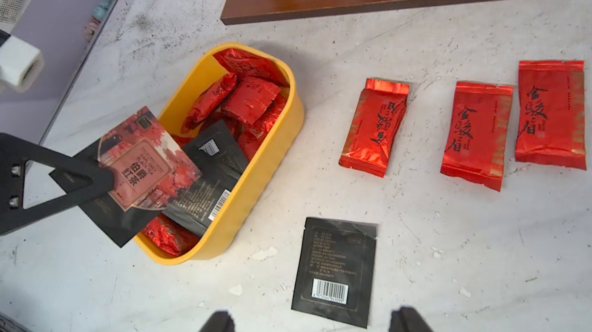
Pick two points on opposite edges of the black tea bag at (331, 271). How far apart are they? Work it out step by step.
Real size: about 7.7 cm
Endpoints: (298, 267), (372, 276)
Size in the image = sqrt((372 - 298)^2 + (276 - 267)^2) = 75 px
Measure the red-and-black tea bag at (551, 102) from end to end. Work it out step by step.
Real size: about 10.3 cm
Endpoints: (551, 60), (551, 164)
Size in the image = 164 - 60 = 104 px
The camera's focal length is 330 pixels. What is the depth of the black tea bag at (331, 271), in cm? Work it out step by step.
Depth = focal length * real size / size in the image = 330 * 7.7 / 75 = 33.9 cm
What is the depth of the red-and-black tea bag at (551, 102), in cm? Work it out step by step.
Depth = focal length * real size / size in the image = 330 * 10.3 / 104 = 32.7 cm
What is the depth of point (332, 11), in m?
0.462
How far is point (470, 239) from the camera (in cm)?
30.5
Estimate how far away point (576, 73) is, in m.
0.319
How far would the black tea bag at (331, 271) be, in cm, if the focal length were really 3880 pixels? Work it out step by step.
Depth = focal length * real size / size in the image = 3880 * 7.7 / 75 = 398.3 cm
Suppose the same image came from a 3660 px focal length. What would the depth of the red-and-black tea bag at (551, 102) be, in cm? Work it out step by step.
Depth = focal length * real size / size in the image = 3660 * 10.3 / 104 = 362.5 cm
